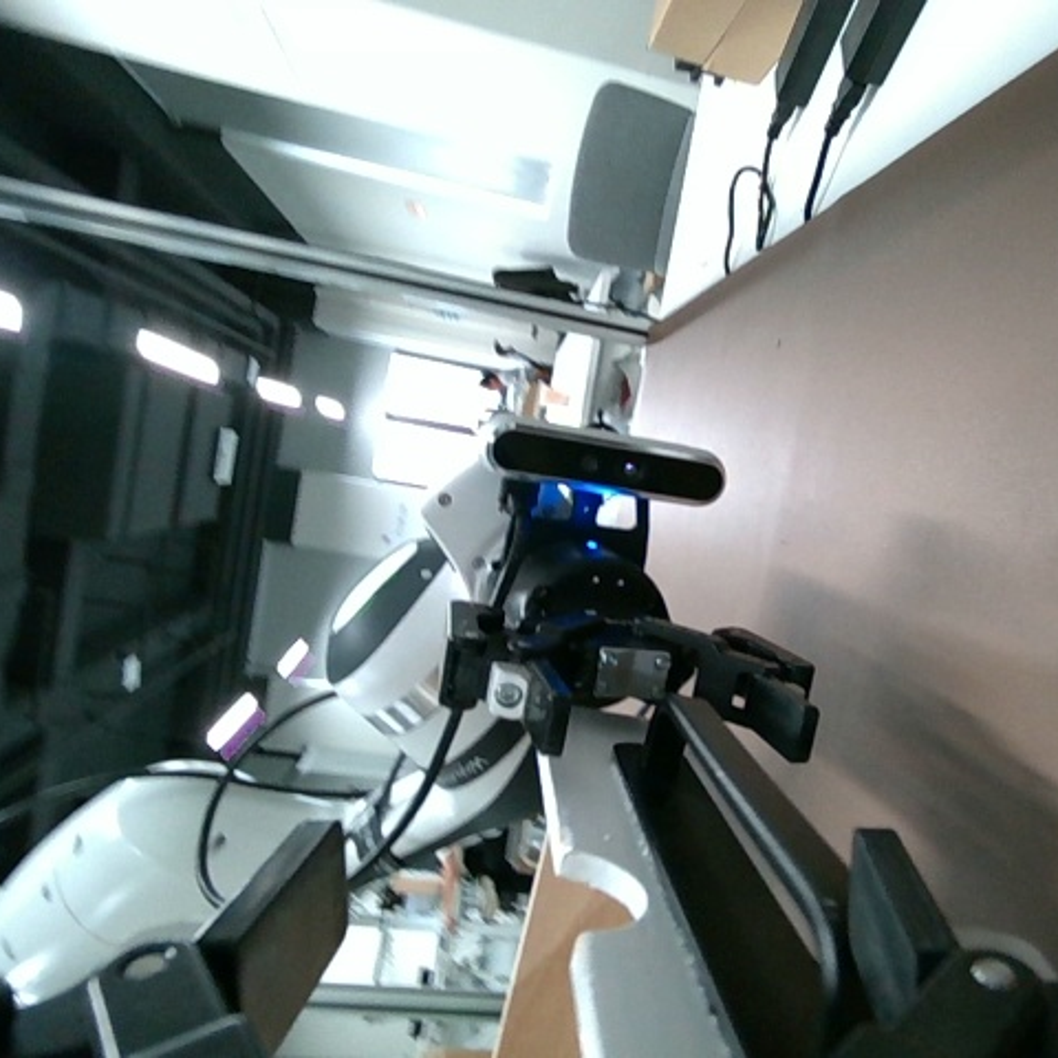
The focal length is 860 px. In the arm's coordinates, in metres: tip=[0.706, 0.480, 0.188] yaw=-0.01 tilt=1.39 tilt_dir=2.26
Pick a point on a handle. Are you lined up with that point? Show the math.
Handle: at (770, 807)
Spot straight below the gripper: (767, 857)
Error right in the picture: about -0.005 m
Error up in the picture: about 0.013 m
Picture right, in the arm's axes = (cos(yaw), sin(yaw)) = (cos(-0.01), sin(-0.01)) = (1.000, -0.010)
Picture up, in the arm's axes = (-sin(yaw), cos(yaw)) = (0.010, 1.000)
Move = error right * picture right + error up * picture up = -0.005 * (1.000, -0.010) + 0.013 * (0.010, 1.000) = (-0.005, 0.013) m
New position = tip + move = (0.706, 0.480) + (-0.005, 0.013) = (0.701, 0.493) m
Distance to move = sqrt((-0.005)^2 + 0.013^2) = 0.014 m
Lined up (within 0.02 m)? 0.014 < 0.02, so yes
